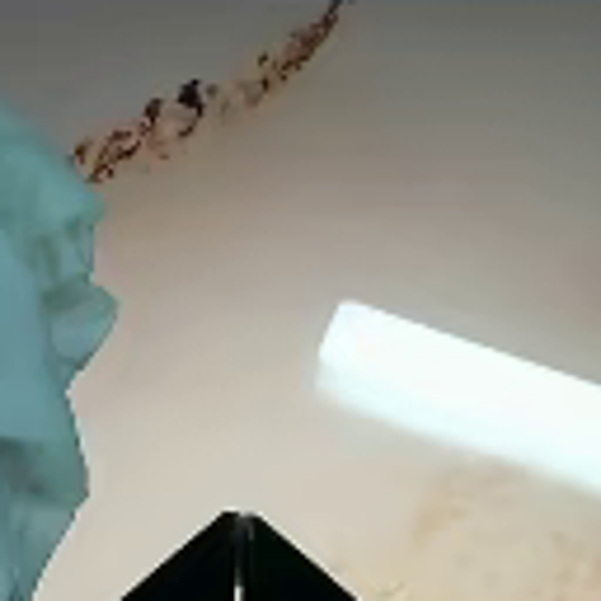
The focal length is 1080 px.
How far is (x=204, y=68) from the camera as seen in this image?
2.083ft

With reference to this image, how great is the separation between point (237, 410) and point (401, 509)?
9.6 centimetres

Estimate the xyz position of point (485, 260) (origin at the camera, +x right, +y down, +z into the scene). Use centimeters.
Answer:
(9.7, -2.0, 58.3)

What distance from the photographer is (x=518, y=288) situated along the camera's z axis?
22.67 inches

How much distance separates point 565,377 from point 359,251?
4.96 inches

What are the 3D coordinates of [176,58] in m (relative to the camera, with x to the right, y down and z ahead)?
(-0.072, -0.138, 0.638)

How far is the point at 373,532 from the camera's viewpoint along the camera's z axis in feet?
1.693

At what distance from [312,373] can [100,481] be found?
4.75 inches

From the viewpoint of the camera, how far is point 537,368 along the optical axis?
55.6cm

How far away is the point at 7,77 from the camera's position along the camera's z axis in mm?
632

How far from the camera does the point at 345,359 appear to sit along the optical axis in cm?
55.7

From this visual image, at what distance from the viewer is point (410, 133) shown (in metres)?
0.617

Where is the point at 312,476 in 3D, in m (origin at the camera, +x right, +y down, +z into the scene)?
(0.006, 0.087, 0.527)

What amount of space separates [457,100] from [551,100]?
0.051 metres

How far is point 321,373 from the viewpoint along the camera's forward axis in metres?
0.552

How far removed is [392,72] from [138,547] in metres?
0.305

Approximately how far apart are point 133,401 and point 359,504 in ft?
0.411

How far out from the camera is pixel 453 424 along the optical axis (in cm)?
54.2
